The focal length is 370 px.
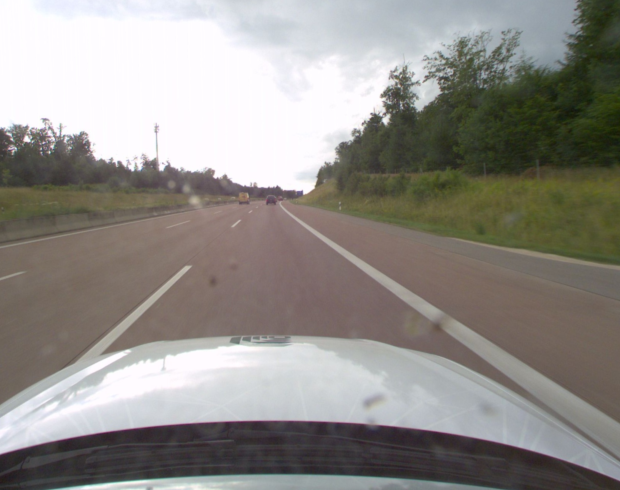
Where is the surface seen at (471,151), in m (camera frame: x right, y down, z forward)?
(14.35, -8.54, 35.63)

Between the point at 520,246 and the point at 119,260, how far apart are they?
11.1 m

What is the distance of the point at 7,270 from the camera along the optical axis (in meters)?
7.46

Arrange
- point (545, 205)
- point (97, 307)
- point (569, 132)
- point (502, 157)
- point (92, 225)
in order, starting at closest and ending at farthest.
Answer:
point (97, 307) < point (545, 205) < point (92, 225) < point (569, 132) < point (502, 157)

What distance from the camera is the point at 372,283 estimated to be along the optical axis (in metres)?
6.88

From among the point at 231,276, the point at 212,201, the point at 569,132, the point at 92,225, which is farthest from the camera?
the point at 212,201

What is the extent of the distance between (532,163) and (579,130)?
4722mm

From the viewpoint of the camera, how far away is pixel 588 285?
6.95m

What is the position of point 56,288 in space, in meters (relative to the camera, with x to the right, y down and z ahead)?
(-4.41, 0.77, 6.04)

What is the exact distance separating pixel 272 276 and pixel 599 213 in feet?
41.1

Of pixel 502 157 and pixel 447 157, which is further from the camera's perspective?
pixel 447 157

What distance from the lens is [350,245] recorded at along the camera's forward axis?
469 inches

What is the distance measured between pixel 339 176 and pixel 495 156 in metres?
33.9

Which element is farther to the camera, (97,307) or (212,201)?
(212,201)

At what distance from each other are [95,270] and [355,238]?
8.61 metres

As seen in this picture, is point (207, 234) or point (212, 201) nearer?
point (207, 234)

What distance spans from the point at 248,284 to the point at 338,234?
341 inches

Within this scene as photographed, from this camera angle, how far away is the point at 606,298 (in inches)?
240

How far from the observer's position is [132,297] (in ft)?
18.3

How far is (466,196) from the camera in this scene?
76.9 ft

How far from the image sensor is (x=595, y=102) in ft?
82.4

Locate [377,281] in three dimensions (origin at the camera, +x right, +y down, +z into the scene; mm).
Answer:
(1128, 597, 6958)

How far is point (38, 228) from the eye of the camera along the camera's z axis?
14916 millimetres
